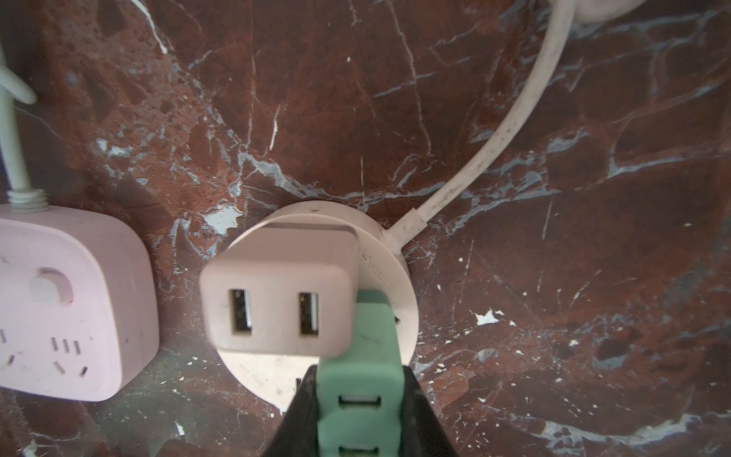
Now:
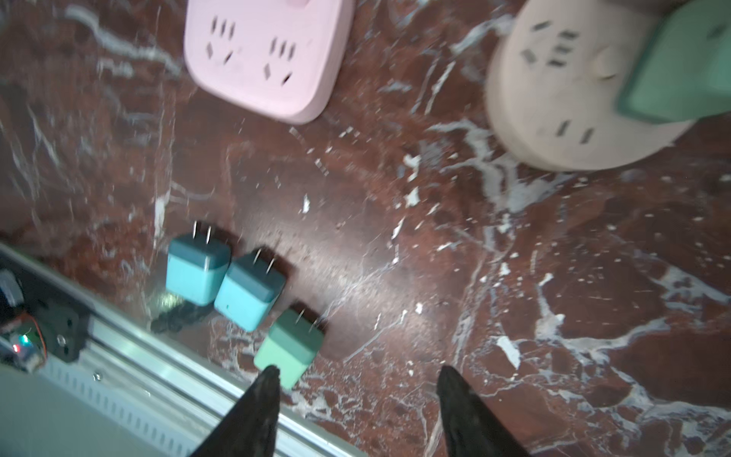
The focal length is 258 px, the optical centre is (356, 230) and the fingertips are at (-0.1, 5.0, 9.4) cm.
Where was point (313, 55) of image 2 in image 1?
[102, 349]
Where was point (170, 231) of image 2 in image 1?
out of view
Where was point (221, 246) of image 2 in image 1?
out of view
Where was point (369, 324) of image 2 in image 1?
out of view
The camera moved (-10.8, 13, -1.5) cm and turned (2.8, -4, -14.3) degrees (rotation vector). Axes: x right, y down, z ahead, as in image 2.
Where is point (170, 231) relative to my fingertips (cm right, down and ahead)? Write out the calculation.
In image 1: out of view, so can't triangulate
Depth by eye ≈ 23.7 cm
Right of the camera = (x - centre x) · depth / focal length = (170 - 356) · 23.7 / 258 = -17.1 cm
Down from the camera = (y - centre y) · depth / focal length = (231 - 230) · 23.7 / 258 = 0.1 cm
Offset = (right, down, depth) - fingertips = (-17.1, 0.1, 23.7) - (-0.1, 5.0, 9.4) = (-17.0, -4.9, 14.3) cm
Would closing now pinch that exact spot? no
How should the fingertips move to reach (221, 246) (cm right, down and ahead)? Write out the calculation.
In image 1: out of view, so can't triangulate
Depth by eye ≈ 21.9 cm
Right of the camera = (x - centre x) · depth / focal length = (221 - 356) · 21.9 / 258 = -11.5 cm
Down from the camera = (y - centre y) · depth / focal length = (246 - 230) · 21.9 / 258 = 1.4 cm
Offset = (right, down, depth) - fingertips = (-11.5, 1.4, 21.9) - (-0.1, 5.0, 9.4) = (-11.4, -3.6, 12.5) cm
Would closing now pinch that exact spot? no
